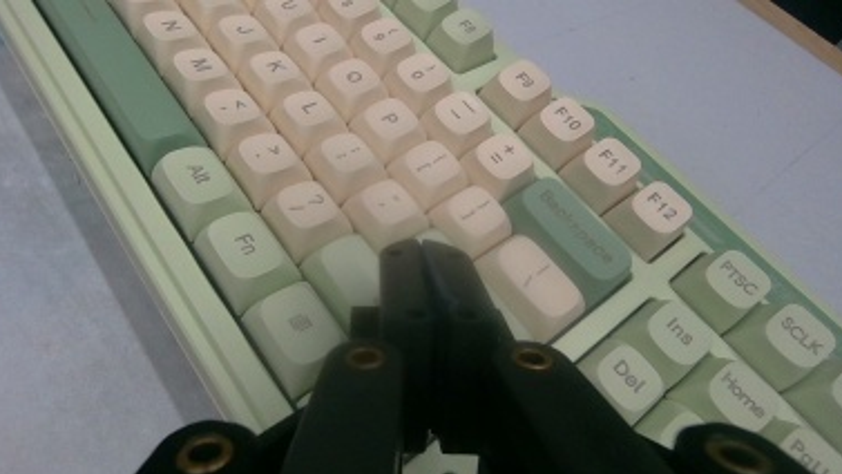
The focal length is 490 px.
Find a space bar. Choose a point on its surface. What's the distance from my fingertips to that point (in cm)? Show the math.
Where the fingertips would meet: pixel (419, 296), depth ≈ 11.2 cm
Space bar: pixel (152, 126), depth ≈ 12.5 cm
Forward = object depth − fingertip depth = 12.5 − 11.2 = 1.3 cm
Right of the fingertips ≈ -6.8 cm
Down from the fingertips ≈ -4.3 cm
Total distance = √(forward² + right² + down²) = √(1.3² + (-6.8)² + (-4.3)²) = 8.1 cm
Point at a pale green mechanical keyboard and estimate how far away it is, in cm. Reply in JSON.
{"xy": [293, 133], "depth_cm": 13.5}
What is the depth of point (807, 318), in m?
0.123
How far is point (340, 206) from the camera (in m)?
0.129
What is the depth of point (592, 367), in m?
0.116
